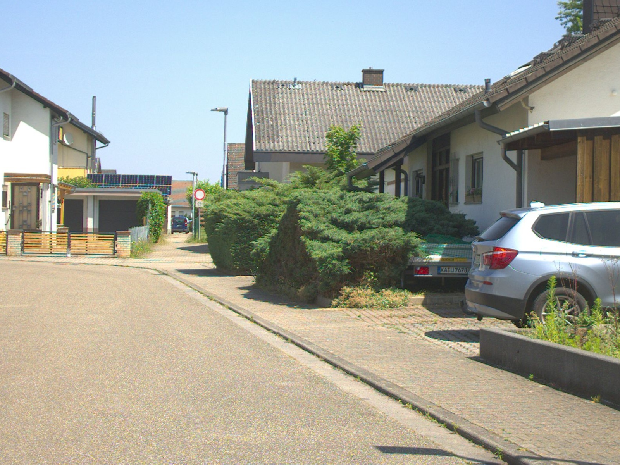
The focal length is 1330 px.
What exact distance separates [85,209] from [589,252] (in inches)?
2228

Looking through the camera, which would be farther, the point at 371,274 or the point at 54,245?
the point at 54,245

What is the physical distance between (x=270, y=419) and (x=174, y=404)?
3.21 ft

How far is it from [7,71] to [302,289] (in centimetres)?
2590

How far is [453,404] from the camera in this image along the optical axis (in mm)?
11128

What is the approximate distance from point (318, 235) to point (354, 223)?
3.10 ft

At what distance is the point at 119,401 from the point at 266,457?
8.55 feet

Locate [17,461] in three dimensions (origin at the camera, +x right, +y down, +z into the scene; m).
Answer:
(-1.78, 1.39, 8.09)

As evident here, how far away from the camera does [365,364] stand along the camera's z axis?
14070 mm

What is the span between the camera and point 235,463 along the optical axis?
8151mm

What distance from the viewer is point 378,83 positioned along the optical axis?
55.7 m

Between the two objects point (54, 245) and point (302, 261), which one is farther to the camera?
point (54, 245)

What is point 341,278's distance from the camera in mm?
21796

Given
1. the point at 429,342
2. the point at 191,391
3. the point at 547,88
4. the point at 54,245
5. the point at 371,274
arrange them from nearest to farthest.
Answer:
the point at 191,391 < the point at 429,342 < the point at 547,88 < the point at 371,274 < the point at 54,245

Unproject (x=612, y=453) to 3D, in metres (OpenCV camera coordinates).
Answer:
(2.04, 1.48, 8.96)

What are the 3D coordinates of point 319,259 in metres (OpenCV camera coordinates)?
(0.18, 0.49, 24.14)

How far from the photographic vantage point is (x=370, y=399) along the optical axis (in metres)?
11.8

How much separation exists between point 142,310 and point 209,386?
9473 millimetres

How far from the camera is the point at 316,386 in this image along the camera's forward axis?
12.4 metres

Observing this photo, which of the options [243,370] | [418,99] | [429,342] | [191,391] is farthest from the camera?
[418,99]

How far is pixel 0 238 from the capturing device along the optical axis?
4544 centimetres

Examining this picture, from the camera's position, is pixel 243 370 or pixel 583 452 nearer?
pixel 583 452

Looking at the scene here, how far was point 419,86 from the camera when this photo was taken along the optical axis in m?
56.3
